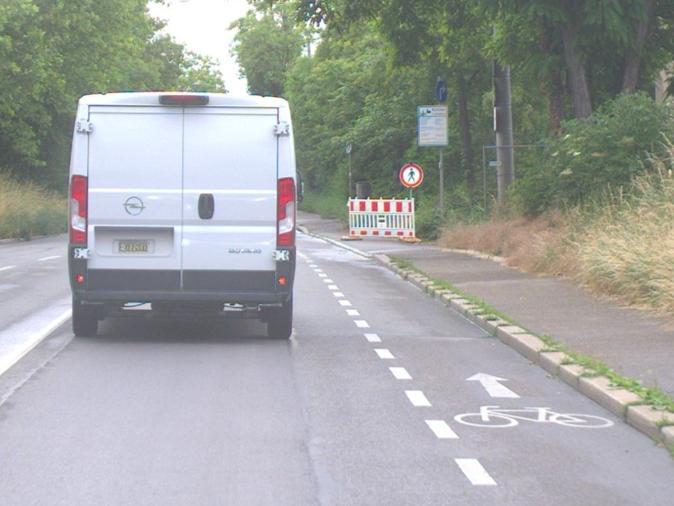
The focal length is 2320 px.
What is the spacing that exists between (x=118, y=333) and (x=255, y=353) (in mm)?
2184

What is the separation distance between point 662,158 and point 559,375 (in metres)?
14.7

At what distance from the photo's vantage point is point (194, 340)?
2035cm

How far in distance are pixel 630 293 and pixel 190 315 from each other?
21.6ft

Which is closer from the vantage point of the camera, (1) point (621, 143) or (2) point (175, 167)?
(2) point (175, 167)

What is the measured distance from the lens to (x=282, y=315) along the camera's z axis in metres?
20.8

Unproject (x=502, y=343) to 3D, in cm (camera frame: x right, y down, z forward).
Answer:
(147, 80, 2069)

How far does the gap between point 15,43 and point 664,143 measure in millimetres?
30306

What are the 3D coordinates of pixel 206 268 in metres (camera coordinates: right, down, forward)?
(-1.12, 0.13, 19.92)

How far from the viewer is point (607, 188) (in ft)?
106

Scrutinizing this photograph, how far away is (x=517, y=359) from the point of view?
1892 centimetres

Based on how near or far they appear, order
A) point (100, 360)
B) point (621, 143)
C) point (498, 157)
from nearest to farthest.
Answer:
point (100, 360) < point (621, 143) < point (498, 157)

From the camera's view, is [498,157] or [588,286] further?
[498,157]

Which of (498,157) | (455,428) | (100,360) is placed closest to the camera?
(455,428)

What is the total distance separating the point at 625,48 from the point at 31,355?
2188 centimetres

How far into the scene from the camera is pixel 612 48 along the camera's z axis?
3865 centimetres

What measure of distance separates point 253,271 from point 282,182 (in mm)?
800

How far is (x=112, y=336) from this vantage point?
20538 millimetres

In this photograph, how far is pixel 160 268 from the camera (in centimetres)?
1988

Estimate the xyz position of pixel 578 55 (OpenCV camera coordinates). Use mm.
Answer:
(3973, -3222, 38240)

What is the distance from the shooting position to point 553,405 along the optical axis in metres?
15.3

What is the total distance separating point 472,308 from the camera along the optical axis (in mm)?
25831
